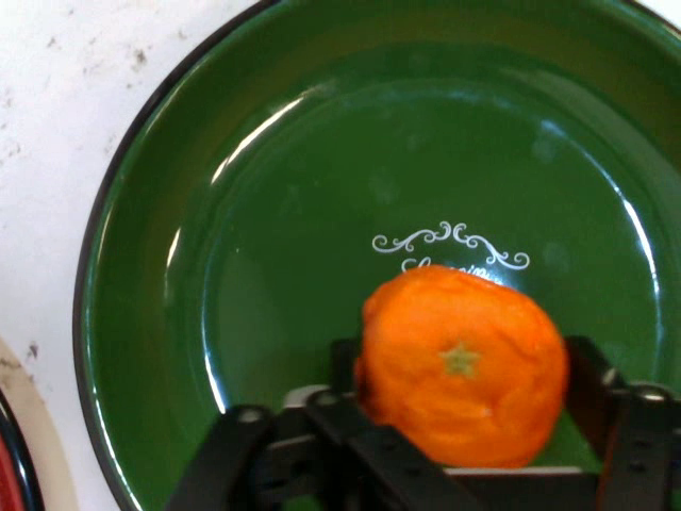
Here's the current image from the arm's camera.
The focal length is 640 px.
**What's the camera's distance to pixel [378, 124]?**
Somewhere near 235 millimetres.

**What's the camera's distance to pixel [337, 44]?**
Somewhere near 230 millimetres.

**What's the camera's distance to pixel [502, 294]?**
Somewhere near 182 millimetres.

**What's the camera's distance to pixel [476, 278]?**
Somewhere near 185 millimetres.

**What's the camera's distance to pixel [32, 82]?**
Somewhere near 250 millimetres.

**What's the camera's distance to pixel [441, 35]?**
Somewhere near 228 millimetres.

